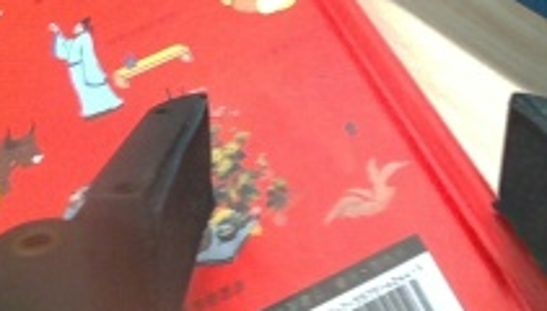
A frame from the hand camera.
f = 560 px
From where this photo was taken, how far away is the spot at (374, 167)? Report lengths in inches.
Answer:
Looks like 4.0 in.
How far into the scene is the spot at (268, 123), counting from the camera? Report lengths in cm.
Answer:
About 11.3 cm.
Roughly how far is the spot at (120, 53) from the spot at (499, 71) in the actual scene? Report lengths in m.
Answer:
About 0.100 m, straight-line.
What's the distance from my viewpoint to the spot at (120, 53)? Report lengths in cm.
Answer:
Close to 14.1 cm.
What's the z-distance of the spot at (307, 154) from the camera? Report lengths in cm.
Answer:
Somewhere near 10.6 cm.
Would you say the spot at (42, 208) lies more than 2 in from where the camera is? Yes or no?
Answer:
yes
